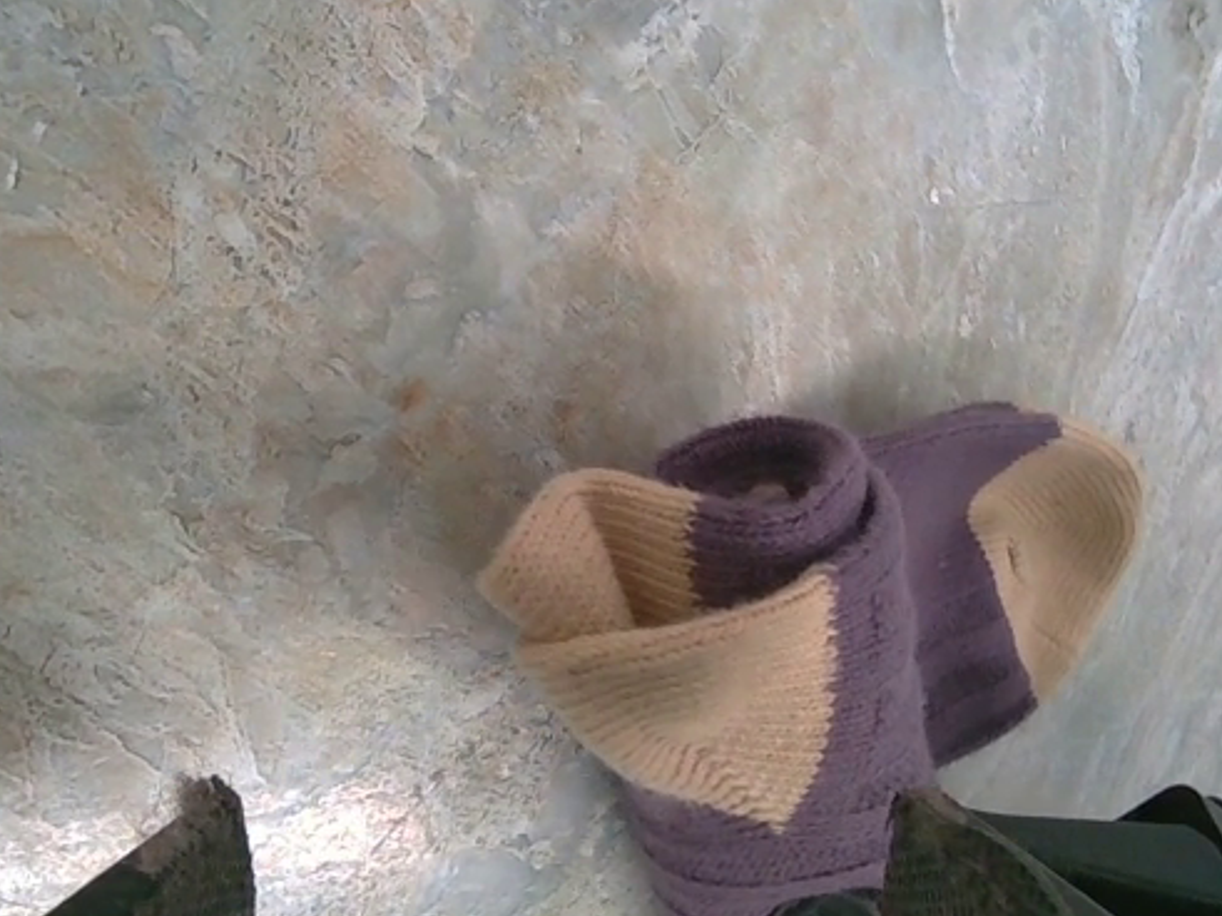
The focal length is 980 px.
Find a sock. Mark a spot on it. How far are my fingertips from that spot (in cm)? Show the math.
Where the fingertips would meet: pixel (570, 845), depth: about 9.6 cm
Sock: pixel (735, 668), depth: about 11.9 cm
Ahead = object depth - fingertip depth = 11.9 - 9.6 = 2.3 cm
Right of the fingertips: about 2.0 cm
Down from the fingertips: about -1.4 cm
Total distance = sqrt(ahead^2 + right^2 + down^2) = sqrt(2.3^2 + 2.0^2 + (-1.4)^2) = 3.4 cm
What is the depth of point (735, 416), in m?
0.170
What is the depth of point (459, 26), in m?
0.127
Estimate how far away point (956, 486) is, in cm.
18.3
